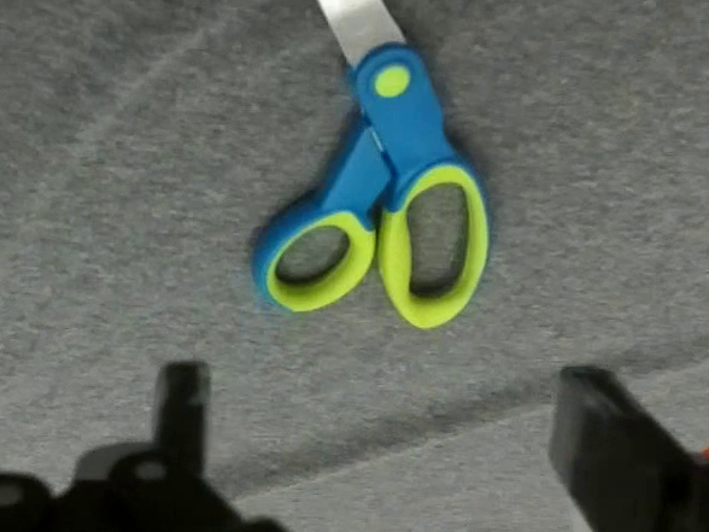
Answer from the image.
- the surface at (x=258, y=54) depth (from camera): 262mm
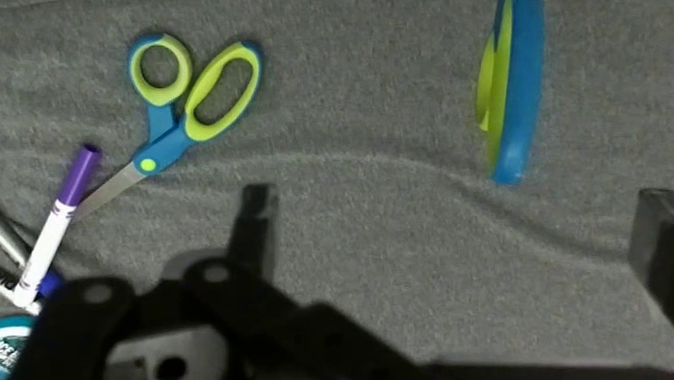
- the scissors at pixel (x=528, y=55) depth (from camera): 277mm
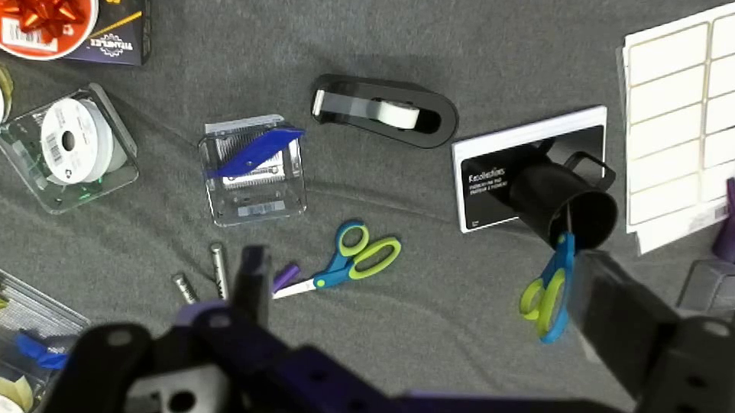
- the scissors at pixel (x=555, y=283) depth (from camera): 638mm
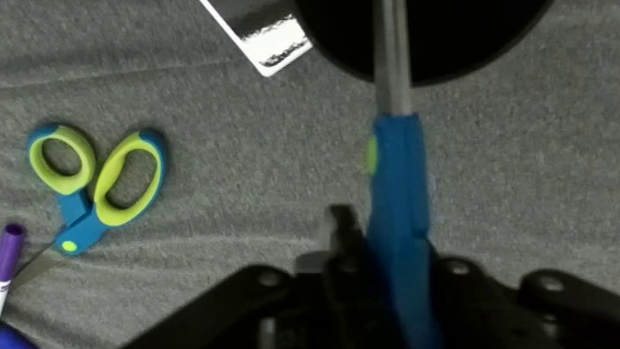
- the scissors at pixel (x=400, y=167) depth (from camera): 140mm
